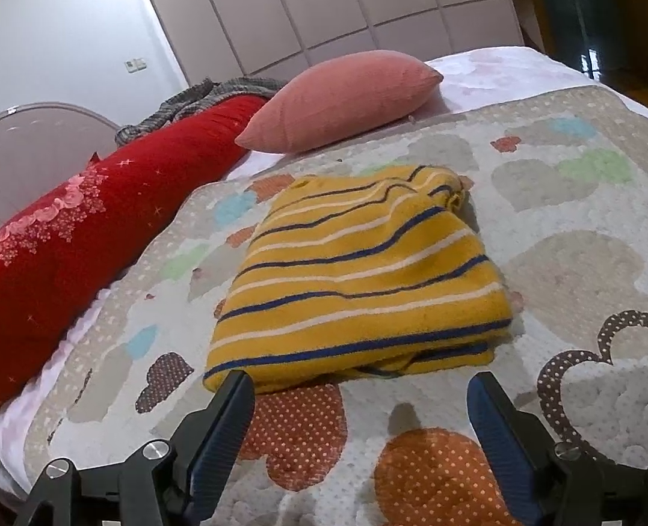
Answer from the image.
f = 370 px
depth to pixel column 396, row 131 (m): 0.621
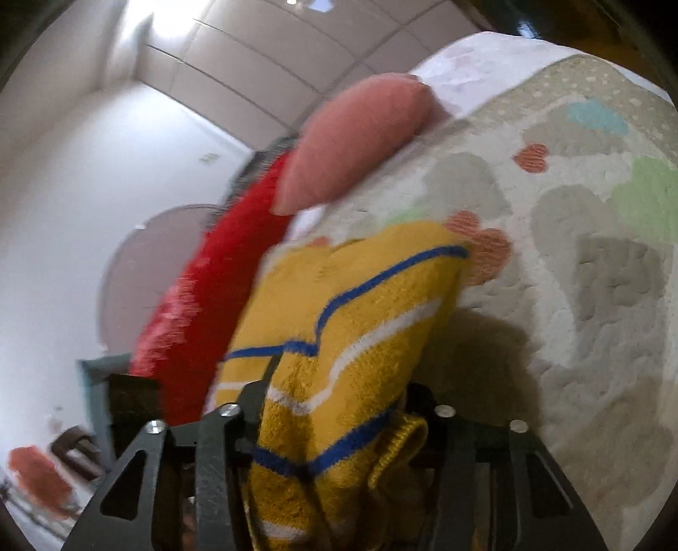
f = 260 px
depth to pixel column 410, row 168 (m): 0.354
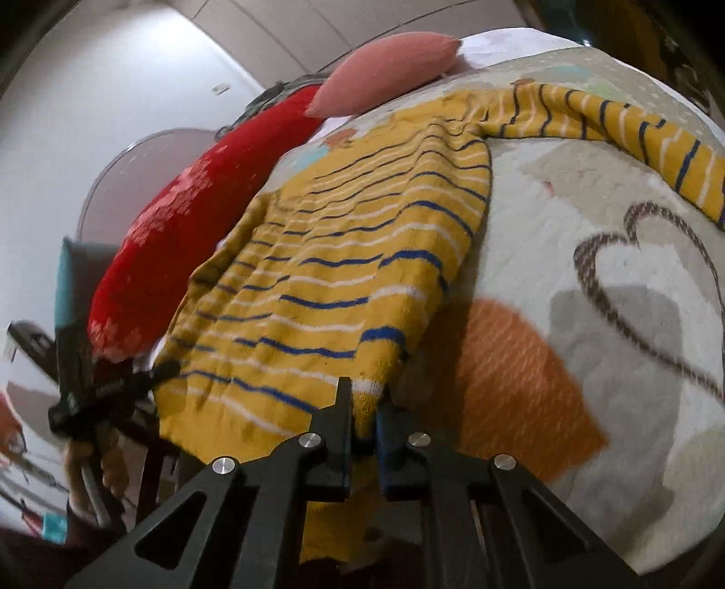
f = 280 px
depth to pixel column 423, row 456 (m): 0.073
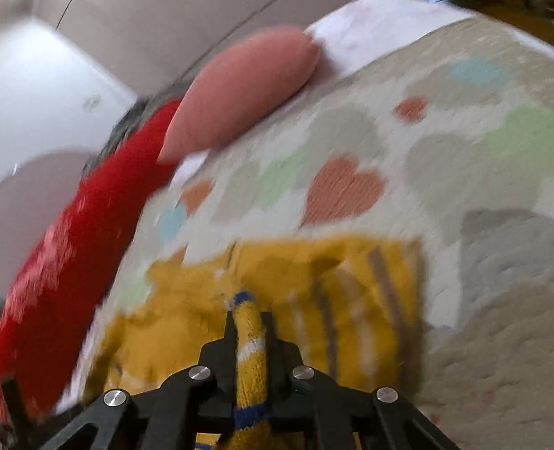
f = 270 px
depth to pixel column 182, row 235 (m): 0.455
